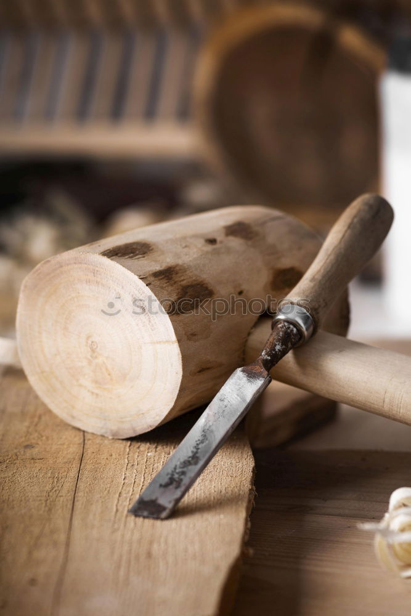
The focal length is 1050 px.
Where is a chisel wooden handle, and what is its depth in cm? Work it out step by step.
Location: (343, 254)
Edge pixels: (305, 307), (382, 199)
Apparent size = sqrt((382 - 305)**2 + (307 - 199)**2) = 133 px
True size ~ 7.9 cm
Depth = focal length * true size / apparent size = 1050 * 7.9 / 133 = 62.4 cm
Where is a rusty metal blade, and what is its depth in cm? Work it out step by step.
Location: (202, 442)
Edge pixels: (144, 516), (261, 366)
Apparent size = sqrt((261 - 144)**2 + (516 - 366)**2) = 190 px
True size ~ 9.8 cm
Depth = focal length * true size / apparent size = 1050 * 9.8 / 190 = 54.2 cm
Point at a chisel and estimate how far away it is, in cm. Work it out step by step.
Location: (280, 342)
Edge pixels: (146, 515), (383, 199)
Apparent size = sqrt((383 - 146)**2 + (515 - 199)**2) = 395 px
True size ~ 21.6 cm
Depth = focal length * true size / apparent size = 1050 * 21.6 / 395 = 57.4 cm
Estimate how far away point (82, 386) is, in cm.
61.0
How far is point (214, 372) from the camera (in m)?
0.60
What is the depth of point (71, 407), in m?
0.62
